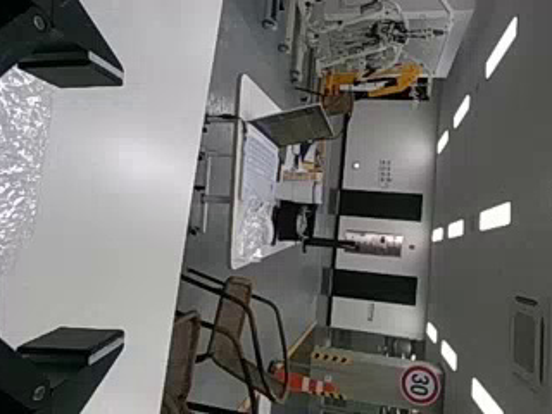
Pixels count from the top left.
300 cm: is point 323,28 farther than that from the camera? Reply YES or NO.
YES.
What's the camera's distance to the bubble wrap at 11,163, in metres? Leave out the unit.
0.337
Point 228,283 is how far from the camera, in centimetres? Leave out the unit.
188.3
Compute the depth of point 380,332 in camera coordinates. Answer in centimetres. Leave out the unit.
1023.9
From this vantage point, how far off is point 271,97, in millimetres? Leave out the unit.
3818
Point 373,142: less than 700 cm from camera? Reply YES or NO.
NO.
